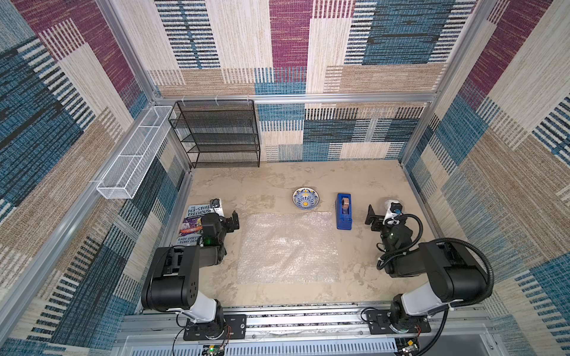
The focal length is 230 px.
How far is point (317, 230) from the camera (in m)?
0.978
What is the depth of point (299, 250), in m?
0.905
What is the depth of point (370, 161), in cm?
125.4
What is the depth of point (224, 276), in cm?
85.9
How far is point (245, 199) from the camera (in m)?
1.087
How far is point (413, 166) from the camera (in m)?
1.185
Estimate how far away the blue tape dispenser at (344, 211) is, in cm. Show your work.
Actual size ≈ 16.0 cm
Opposite edges: (343, 193), (344, 229)
Size in the image = √((344 − 343)² + (229 − 193)²) = 36 px
Depth = focal length × actual size / size in the image = 230 × 16.0 / 36 = 102.2 cm
